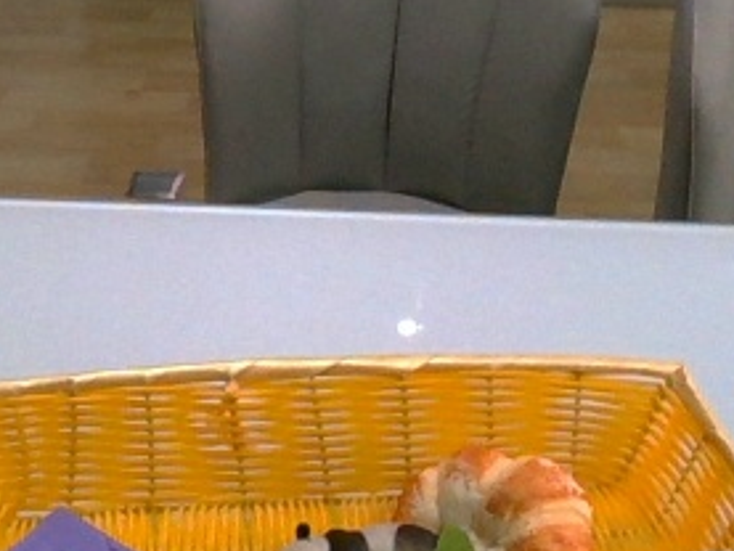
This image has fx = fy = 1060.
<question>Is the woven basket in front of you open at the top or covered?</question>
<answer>The basket is open at the top.</answer>
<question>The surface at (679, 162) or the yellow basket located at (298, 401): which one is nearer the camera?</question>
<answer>The nearer one is the yellow basket located at (298, 401).</answer>
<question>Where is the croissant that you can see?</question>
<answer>The croissant is in the woven basket, next to a black and white toy.</answer>
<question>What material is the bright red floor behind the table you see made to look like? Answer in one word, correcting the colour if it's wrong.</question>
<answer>Brown</answer>
